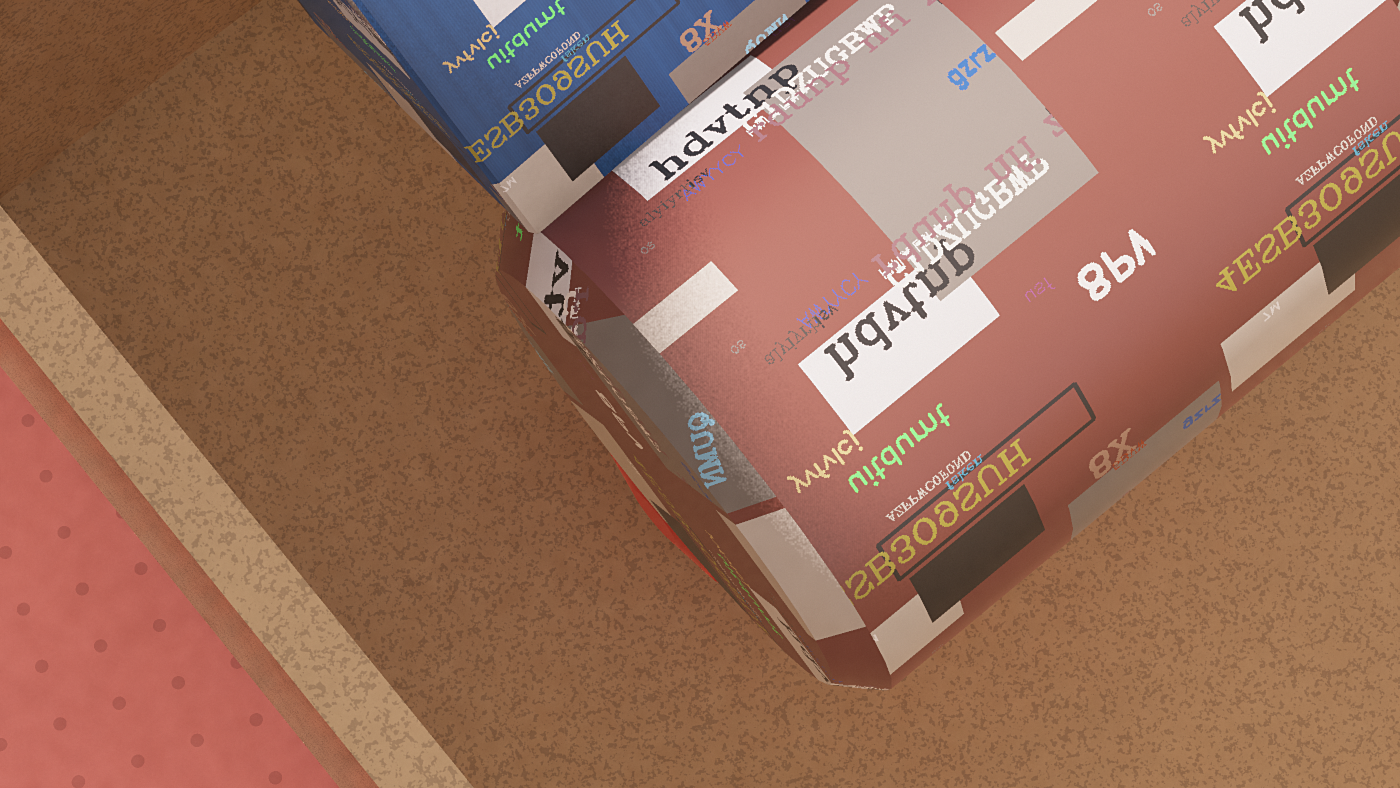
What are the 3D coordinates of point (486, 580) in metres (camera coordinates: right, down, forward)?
(-0.038, 0.033, 0.672)

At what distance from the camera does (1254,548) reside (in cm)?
67.4

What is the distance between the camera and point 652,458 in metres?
0.544

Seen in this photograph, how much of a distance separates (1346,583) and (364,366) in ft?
0.590

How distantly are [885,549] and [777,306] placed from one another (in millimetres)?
37

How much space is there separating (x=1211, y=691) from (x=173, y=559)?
192mm

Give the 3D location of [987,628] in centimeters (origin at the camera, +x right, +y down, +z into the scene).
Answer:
(5.1, 4.1, 67.0)

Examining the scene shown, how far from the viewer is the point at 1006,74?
0.517 meters

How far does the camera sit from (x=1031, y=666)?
2.192 feet

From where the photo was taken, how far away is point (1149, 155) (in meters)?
0.516

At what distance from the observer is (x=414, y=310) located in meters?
0.684

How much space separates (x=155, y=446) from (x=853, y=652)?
101 mm

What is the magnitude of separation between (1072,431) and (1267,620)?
0.519 feet

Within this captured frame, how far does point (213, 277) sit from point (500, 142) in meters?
0.181

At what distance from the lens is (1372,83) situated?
0.524 metres

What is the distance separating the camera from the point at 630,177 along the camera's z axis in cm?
52.7

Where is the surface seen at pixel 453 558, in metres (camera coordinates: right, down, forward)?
(-0.044, 0.029, 0.673)

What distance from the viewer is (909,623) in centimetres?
52.8
